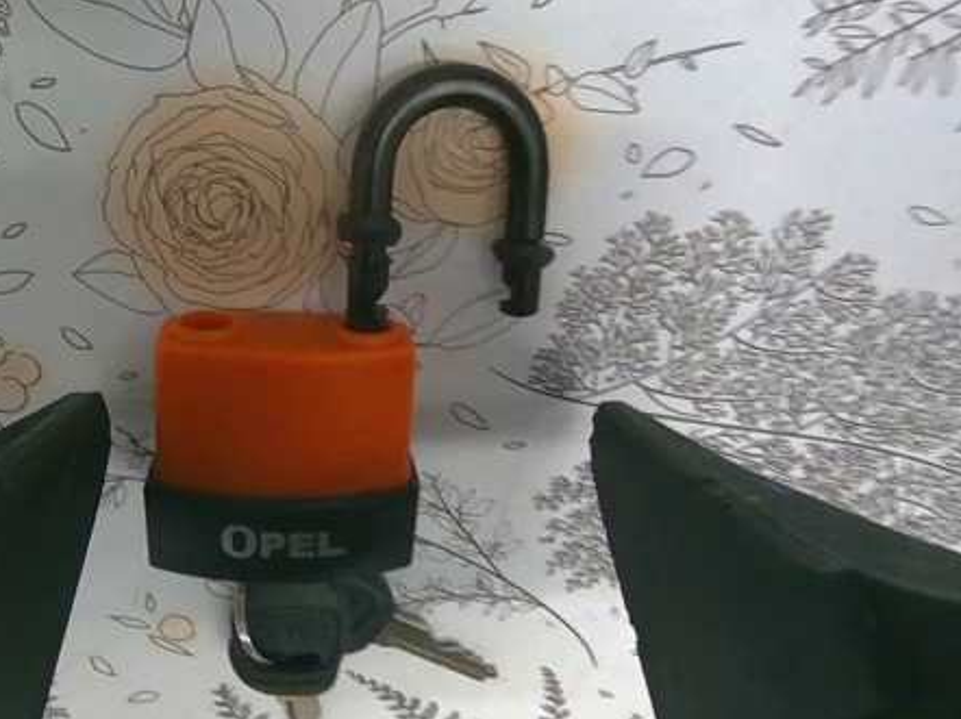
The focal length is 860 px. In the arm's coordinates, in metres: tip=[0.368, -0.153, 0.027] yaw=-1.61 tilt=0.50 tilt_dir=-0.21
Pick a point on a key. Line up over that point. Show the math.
Key: at (288, 646)
Where the gripper would land: (347, 419)
Gap right in the image ≈ -0.011 m
Gap up in the image ≈ -0.045 m
Image right, in the arm's axes = (cos(yaw), sin(yaw)) = (cos(-1.61), sin(-1.61)) = (-0.039, -0.999)
Image up, in the arm's axes = (-sin(yaw), cos(yaw)) = (0.999, -0.039)
Move = gap right × image right + gap up × image up = -0.011 × (-0.039, -0.999) + (-0.045) × (0.999, -0.039) = (-0.045, 0.013) m
New position = tip + move = (0.368, -0.153) + (-0.045, 0.013) = (0.323, -0.140) m
Length of the move = √((-0.045)² + 0.013²) = 0.047 m
Lined up already (within 0.02 m)? 0.047 ≥ 0.02, so no
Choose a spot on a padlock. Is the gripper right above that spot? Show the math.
Padlock: at (281, 472)
Where the gripper would land: (347, 419)
Gap right in the image ≈ -0.011 m
Gap up in the image ≈ -0.002 m
Image right, in the arm's axes = (cos(yaw), sin(yaw)) = (cos(-1.61), sin(-1.61)) = (-0.039, -0.999)
Image up, in the arm's axes = (-sin(yaw), cos(yaw)) = (0.999, -0.039)
Move = gap right × image right + gap up × image up = -0.011 × (-0.039, -0.999) + (-0.002) × (0.999, -0.039) = (-0.002, 0.011) m
New position = tip + move = (0.368, -0.153) + (-0.002, 0.011) = (0.366, -0.142) m
Length of the move = √((-0.002)² + 0.011²) = 0.011 m
Lined up (within 0.02 m)? 0.011 < 0.02, so yes
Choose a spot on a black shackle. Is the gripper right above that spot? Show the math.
Black shackle: at (446, 85)
Where the gripper would land: (347, 419)
Gap right in the image ≈ 0.015 m
Gap up in the image ≈ 0.057 m
Image right, in the arm's axes = (cos(yaw), sin(yaw)) = (cos(-1.61), sin(-1.61)) = (-0.039, -0.999)
Image up, in the arm's axes = (-sin(yaw), cos(yaw)) = (0.999, -0.039)
Move = gap right × image right + gap up × image up = 0.015 × (-0.039, -0.999) + 0.057 × (0.999, -0.039) = (0.056, -0.017) m
New position = tip + move = (0.368, -0.153) + (0.056, -0.017) = (0.424, -0.170) m
Length of the move = √(0.056² + (-0.017)²) = 0.059 m
Lined up (within 0.02 m)? 0.059 ≥ 0.02, so no
